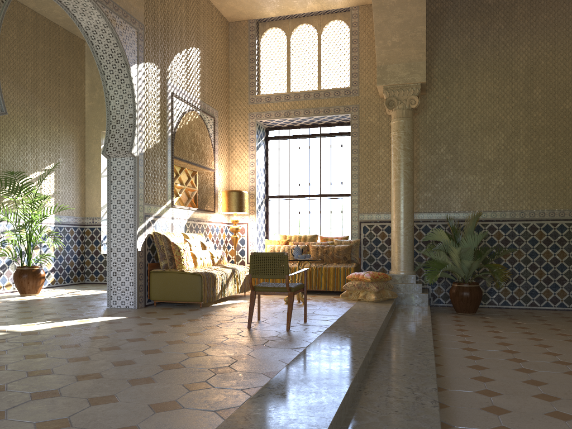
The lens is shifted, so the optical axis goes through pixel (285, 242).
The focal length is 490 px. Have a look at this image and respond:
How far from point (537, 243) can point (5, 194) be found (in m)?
13.5

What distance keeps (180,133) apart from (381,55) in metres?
5.38

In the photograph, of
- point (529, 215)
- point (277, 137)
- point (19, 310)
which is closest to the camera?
point (19, 310)

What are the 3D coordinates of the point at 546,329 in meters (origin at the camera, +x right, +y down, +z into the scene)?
(5.13, 1.73, 9.76)

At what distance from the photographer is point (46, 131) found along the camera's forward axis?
1458cm

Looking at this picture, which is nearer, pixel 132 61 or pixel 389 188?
pixel 132 61

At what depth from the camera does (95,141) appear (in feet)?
53.0

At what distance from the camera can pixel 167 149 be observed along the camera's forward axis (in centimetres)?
1133

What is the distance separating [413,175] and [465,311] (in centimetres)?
367

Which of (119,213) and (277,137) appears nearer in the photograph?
(119,213)

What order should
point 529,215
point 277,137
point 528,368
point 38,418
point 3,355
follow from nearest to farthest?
point 38,418 → point 3,355 → point 528,368 → point 529,215 → point 277,137

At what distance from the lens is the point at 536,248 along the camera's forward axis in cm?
1263

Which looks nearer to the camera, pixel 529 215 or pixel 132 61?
pixel 132 61

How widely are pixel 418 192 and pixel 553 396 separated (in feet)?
27.8

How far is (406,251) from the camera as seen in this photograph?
1262cm

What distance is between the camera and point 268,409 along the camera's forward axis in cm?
404

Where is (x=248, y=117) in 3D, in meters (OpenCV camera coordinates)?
(-1.11, -3.72, 14.72)

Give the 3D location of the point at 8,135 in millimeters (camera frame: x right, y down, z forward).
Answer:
(-7439, -2861, 13267)

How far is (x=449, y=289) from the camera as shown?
43.3 ft

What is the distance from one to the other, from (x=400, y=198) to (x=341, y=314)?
4.57 metres

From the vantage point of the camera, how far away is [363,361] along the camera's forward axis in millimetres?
5733

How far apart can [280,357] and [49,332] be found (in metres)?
3.89

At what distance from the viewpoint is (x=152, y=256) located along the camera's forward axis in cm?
1067
